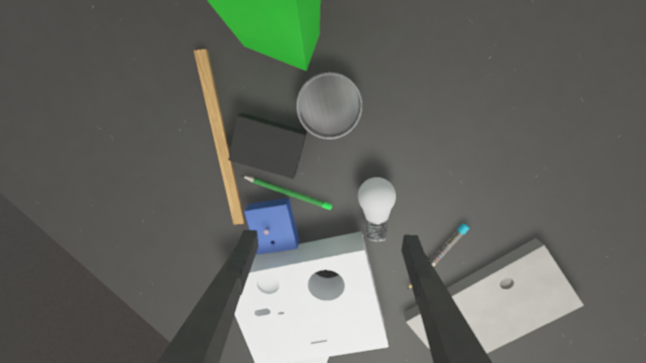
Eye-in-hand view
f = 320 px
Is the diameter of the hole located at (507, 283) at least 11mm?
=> Yes.
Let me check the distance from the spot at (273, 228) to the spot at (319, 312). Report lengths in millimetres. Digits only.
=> 122
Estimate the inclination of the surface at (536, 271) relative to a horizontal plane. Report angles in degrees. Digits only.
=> 0
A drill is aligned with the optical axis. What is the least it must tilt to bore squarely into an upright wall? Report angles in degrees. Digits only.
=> 71
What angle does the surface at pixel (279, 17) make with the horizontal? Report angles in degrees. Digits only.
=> 79
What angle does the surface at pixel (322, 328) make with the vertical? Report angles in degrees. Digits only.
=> 90
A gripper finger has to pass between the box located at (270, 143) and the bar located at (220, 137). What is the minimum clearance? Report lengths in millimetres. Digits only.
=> 5
